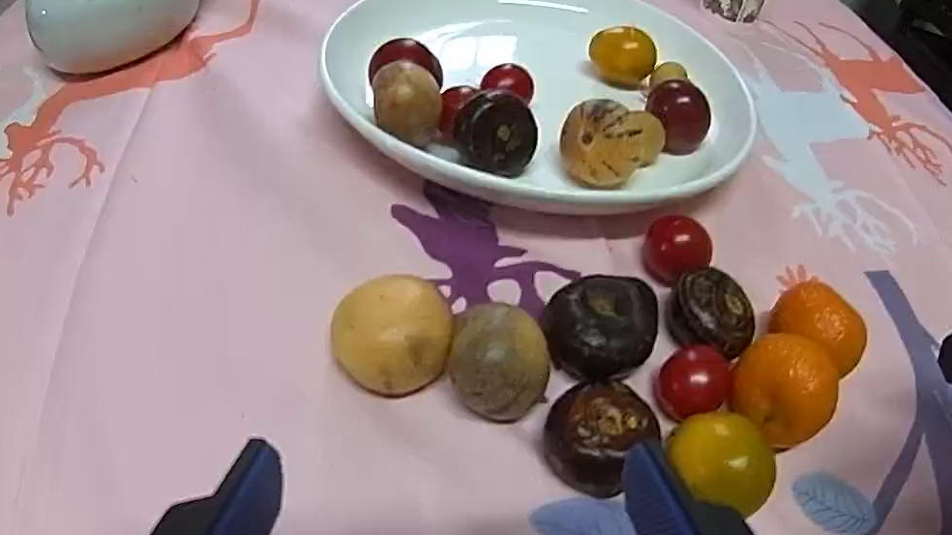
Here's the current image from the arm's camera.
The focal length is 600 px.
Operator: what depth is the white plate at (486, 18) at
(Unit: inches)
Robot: 15.4 inches
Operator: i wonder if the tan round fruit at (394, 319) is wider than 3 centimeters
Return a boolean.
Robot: True
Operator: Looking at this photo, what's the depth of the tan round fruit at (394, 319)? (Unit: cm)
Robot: 20.9 centimeters
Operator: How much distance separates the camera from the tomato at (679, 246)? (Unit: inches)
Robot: 9.8 inches
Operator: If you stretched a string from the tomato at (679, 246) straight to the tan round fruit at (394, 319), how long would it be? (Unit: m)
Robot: 0.132 meters
